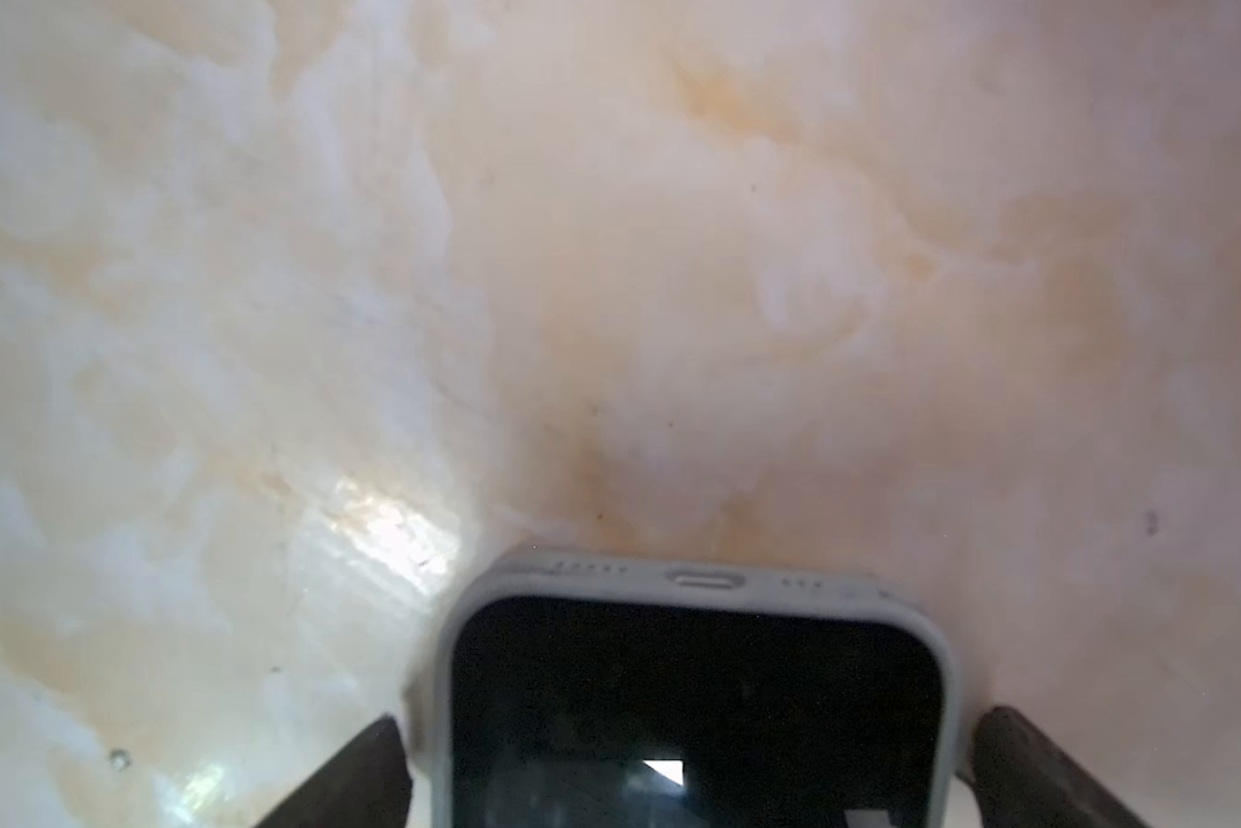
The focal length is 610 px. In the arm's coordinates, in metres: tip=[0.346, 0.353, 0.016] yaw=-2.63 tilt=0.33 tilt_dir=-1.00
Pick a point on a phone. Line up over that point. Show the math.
Phone: pixel (694, 784)
Spot straight below the gripper: (697, 751)
Offset right in the picture ≈ 0.000 m
Offset up in the picture ≈ -0.001 m
Picture right, in the arm's axes = (cos(yaw), sin(yaw)) = (cos(-2.63), sin(-2.63)) = (-0.872, -0.490)
Picture up, in the arm's axes = (-sin(yaw), cos(yaw)) = (0.490, -0.872)
Move = offset right * picture right + offset up * picture up = 0.000 * (-0.872, -0.490) + (-0.001) * (0.490, -0.872) = (0.000, 0.001) m
New position = tip + move = (0.346, 0.353) + (0.000, 0.001) = (0.346, 0.354) m
Distance to move = sqrt(0.000^2 + 0.001^2) = 0.001 m
Lined up before moving (within 0.02 m)? 0.001 < 0.02, so yes
